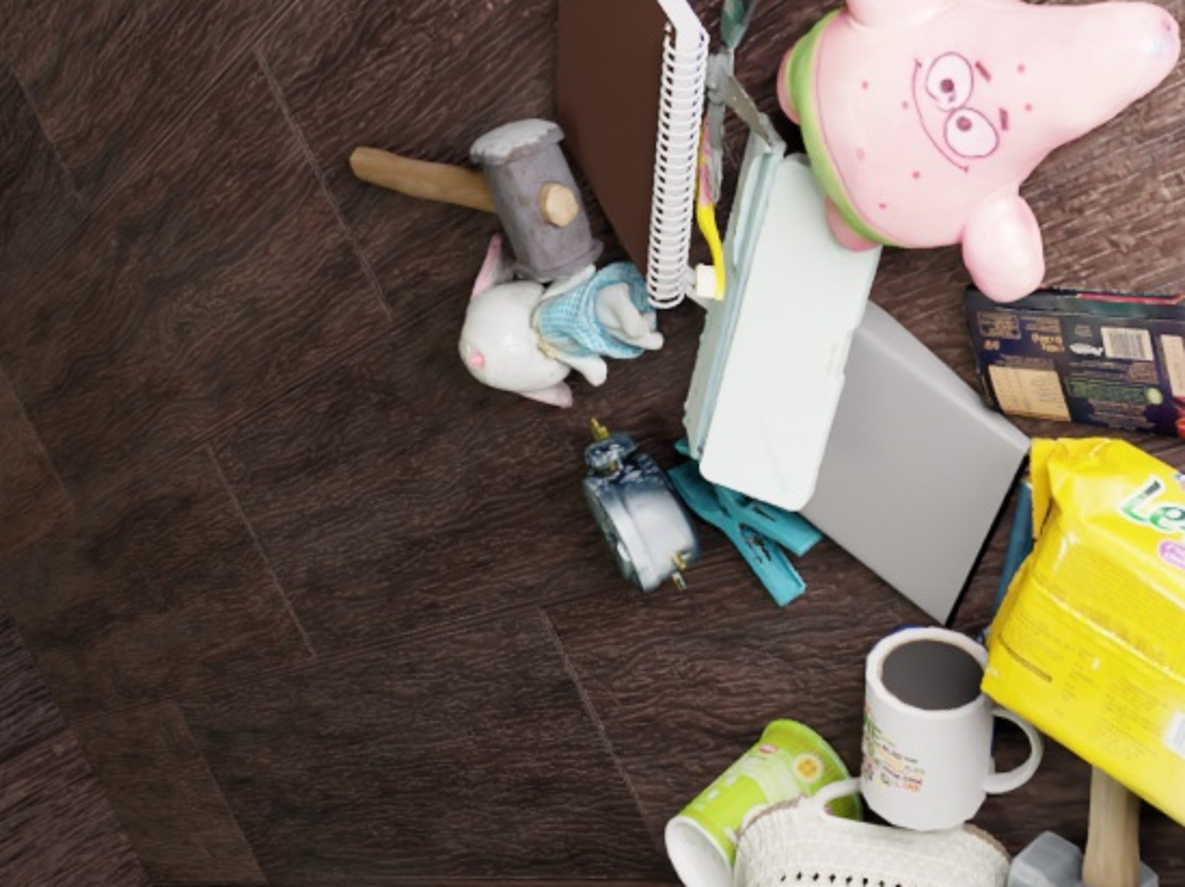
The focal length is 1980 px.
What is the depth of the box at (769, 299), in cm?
111.4
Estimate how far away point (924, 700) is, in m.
1.21
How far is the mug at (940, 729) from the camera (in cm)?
114.4
